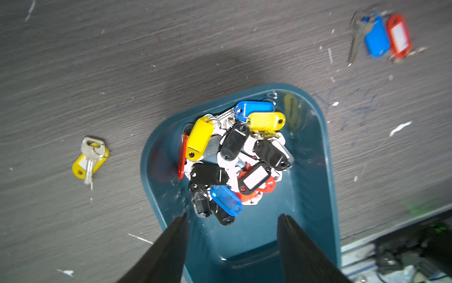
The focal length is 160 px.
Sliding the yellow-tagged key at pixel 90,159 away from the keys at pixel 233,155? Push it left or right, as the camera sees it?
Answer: left
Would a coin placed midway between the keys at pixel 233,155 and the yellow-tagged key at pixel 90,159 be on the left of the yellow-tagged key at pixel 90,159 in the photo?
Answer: no
